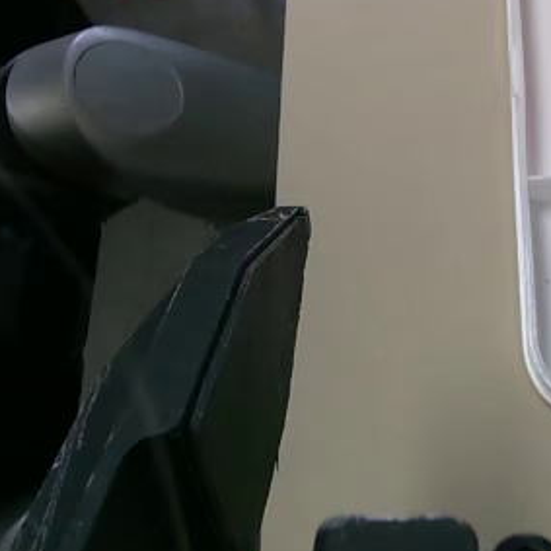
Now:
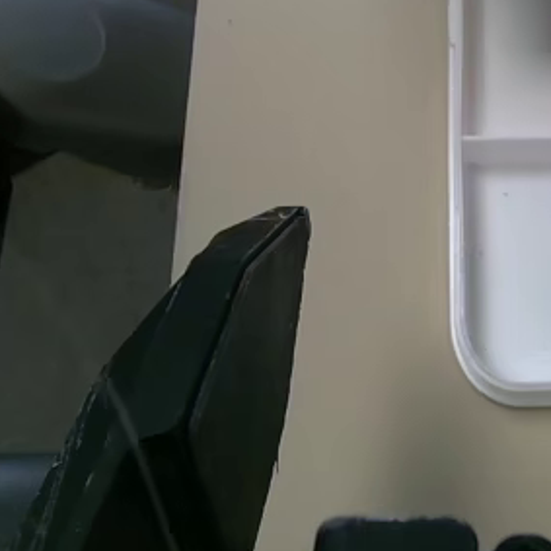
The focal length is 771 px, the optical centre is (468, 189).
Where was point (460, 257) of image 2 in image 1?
[529, 285]
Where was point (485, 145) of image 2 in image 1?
[548, 183]
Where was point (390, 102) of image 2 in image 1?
[459, 147]
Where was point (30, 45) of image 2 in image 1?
[118, 104]
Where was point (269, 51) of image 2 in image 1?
[349, 105]
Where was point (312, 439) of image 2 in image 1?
[401, 451]
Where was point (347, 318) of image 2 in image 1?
[429, 342]
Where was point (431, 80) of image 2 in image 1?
[495, 126]
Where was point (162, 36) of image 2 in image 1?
[234, 90]
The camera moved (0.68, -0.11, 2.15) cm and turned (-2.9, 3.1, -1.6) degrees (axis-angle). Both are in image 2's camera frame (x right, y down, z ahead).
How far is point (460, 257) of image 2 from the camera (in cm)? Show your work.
In image 1: (529, 285)
Lens distortion: small
With the camera's turn undone = (529, 285) rotated by (2.9, -3.1, 1.6) degrees = (485, 246)
Parallax in x = 485 − 460 = 25 px
Pixels from centre = 485 − 468 = 17 px
Depth = (focal length × move right − pixels from centre × move ahead) / parallax = (771 × 0.68 − 17 × 2.15) / 25 = (524.28 − 36.55) / 25 = 487.73 / 25 = 19.5 cm
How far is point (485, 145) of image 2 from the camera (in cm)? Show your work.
In image 1: (548, 183)
Lens distortion: small
With the camera's turn undone = (548, 183) rotated by (2.9, -3.1, 1.6) degrees = (507, 146)
Parallax in x = 507 − 485 = 22 px
Pixels from centre = 507 − 468 = 39 px
Depth = (focal length × move right − pixels from centre × move ahead) / parallax = (771 × 0.68 − 39 × 2.15) / 22 = (524.28 − 83.85) / 22 = 440.43 / 22 = 20.0 cm
